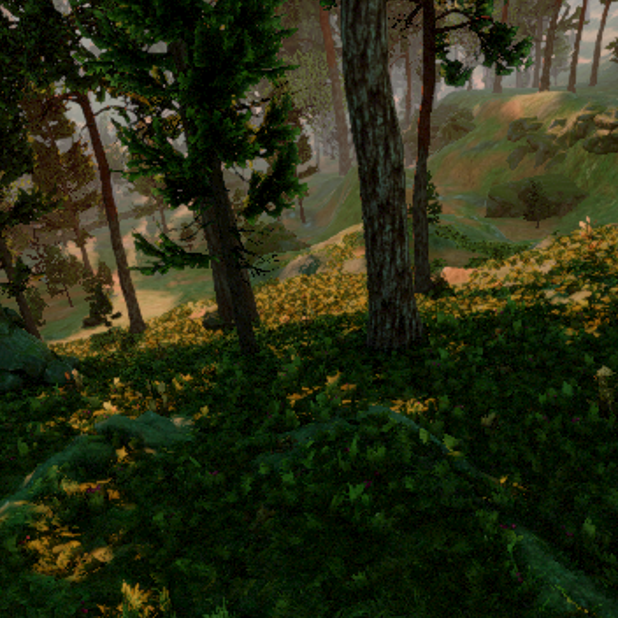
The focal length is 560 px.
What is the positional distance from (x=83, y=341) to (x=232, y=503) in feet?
105

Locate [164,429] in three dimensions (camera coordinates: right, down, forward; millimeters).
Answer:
(-2508, 2090, 9383)

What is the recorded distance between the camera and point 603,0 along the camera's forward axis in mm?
60689

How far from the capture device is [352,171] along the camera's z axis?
65510 millimetres

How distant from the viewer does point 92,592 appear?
4983 millimetres

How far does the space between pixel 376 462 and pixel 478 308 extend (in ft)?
38.8

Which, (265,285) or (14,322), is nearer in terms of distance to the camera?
(14,322)

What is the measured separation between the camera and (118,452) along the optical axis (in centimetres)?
762

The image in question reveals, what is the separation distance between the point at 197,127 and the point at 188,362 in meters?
7.47

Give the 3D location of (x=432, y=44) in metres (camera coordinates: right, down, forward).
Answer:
(4.49, -9.69, 21.80)

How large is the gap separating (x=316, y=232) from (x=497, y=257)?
114 ft

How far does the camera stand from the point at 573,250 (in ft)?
70.6

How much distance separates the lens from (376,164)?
11.5 meters

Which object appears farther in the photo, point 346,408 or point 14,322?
point 14,322

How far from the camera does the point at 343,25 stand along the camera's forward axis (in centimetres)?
1092

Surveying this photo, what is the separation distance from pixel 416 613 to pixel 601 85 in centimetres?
7747

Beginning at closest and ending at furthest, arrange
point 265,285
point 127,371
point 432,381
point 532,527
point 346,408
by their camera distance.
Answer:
point 532,527 → point 346,408 → point 432,381 → point 127,371 → point 265,285

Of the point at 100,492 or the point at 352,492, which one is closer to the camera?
the point at 352,492

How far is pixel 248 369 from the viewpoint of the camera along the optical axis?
14.5m

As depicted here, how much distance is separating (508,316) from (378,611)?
10.3m

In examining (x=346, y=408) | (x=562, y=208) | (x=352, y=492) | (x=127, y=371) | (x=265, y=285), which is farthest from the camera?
(x=562, y=208)

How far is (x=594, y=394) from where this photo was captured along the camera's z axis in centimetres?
933

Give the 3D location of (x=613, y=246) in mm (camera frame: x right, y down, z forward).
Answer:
(9143, -1804, 17825)
